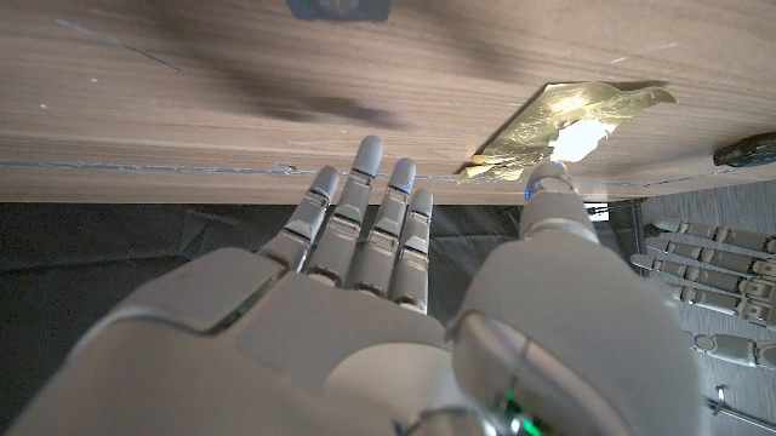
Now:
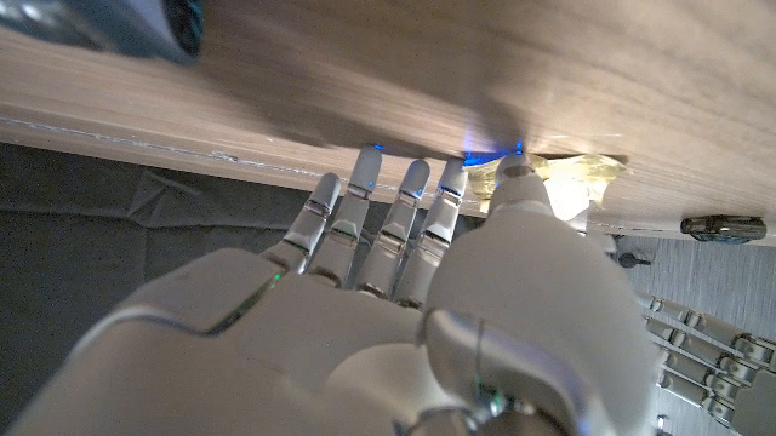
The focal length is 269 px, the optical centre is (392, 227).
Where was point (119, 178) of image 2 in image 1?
[169, 220]
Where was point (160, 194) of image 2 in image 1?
[204, 229]
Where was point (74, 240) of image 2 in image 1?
[135, 283]
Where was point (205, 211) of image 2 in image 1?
[247, 238]
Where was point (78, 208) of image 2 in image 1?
[136, 253]
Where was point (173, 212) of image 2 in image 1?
[220, 243]
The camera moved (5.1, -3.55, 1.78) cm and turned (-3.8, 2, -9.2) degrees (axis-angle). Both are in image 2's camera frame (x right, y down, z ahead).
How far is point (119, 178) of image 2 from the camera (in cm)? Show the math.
Match in image 1: (169, 220)
Lens distortion: small
Corrected for the turn = (169, 220) rotated by (3.8, -2, 9.2) degrees = (156, 164)
Shift in x = 156 - 119 = 37 px
Pixels from centre = 156 - 392 = -236 px
Depth = (focal length · move right - pixels from centre · move ahead) / shift = (269 · 5.1 - (-236) · 1.78) / 37 = (1371.9 - (-420.08)) / 37 = 1791.98 / 37 = 48.4 cm
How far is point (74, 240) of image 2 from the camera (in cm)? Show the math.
Match in image 1: (135, 283)
Lens distortion: small
Corrected for the turn = (135, 283) rotated by (3.8, -2, 9.2) degrees = (114, 223)
Shift in x = 114 - 74 = 40 px
Pixels from centre = 114 - 392 = -278 px
Depth = (focal length · move right - pixels from centre · move ahead) / shift = (269 · 5.1 - (-278) · 1.78) / 40 = (1371.9 - (-494.84)) / 40 = 1866.74 / 40 = 46.7 cm
